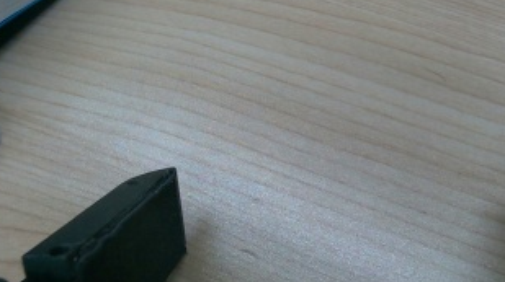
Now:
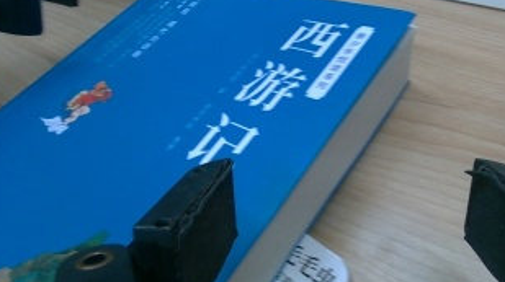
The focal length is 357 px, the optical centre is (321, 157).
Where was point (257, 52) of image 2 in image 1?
out of view
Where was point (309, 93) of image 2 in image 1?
out of view
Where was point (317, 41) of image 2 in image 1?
out of view
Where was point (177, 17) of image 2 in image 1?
out of view
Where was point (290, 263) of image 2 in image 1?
out of view
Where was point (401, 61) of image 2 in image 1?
out of view
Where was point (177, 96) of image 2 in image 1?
out of view
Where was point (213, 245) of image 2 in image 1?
on the gripper
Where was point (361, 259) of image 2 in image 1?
[20, 118]
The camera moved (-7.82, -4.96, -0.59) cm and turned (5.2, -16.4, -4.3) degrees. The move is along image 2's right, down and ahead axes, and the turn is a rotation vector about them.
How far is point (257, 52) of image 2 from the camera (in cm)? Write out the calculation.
In image 1: out of view, so can't triangulate
Estimated depth ≈ 16.3 cm
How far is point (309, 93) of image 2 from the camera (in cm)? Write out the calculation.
In image 1: out of view, so can't triangulate
Estimated depth ≈ 14.0 cm
